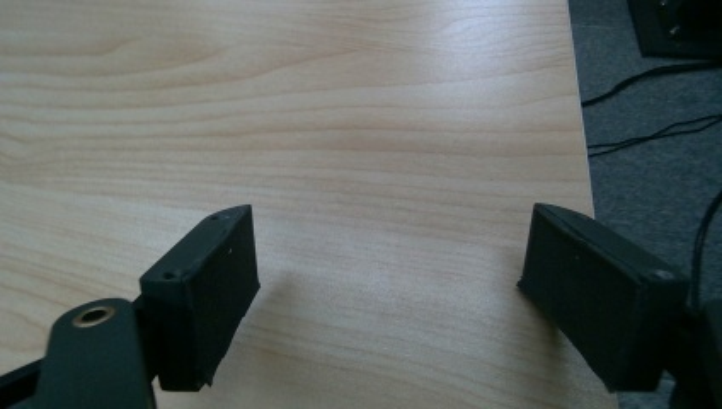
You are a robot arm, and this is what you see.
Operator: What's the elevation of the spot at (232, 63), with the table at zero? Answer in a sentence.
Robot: Its height is 0.000 m.
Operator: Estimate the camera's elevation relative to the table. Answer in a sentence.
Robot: The camera is at 0.104 m.
